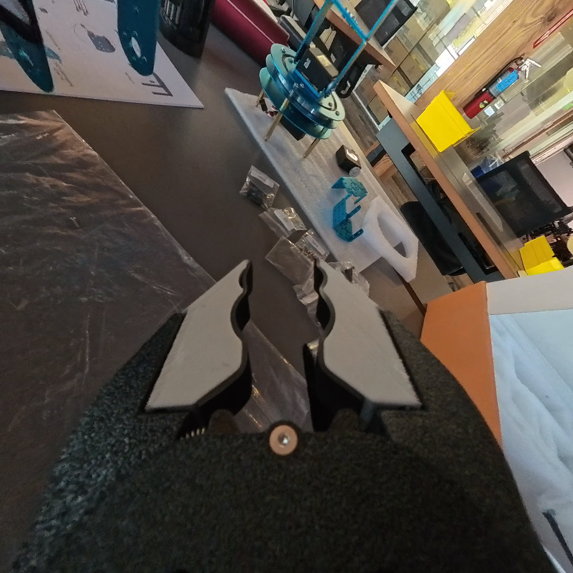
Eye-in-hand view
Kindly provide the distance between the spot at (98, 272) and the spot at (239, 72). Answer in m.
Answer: Straight line: 0.399 m.
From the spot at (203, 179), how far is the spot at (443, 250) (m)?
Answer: I'd say 1.607 m.
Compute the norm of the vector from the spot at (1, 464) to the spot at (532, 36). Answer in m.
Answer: The distance is about 2.766 m.
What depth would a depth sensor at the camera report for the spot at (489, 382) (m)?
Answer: Depth: 0.221 m.
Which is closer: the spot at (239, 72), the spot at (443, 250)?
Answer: The spot at (239, 72) is in front.
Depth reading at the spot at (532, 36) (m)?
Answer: Close to 1.527 m.
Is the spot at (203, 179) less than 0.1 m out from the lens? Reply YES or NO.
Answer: NO
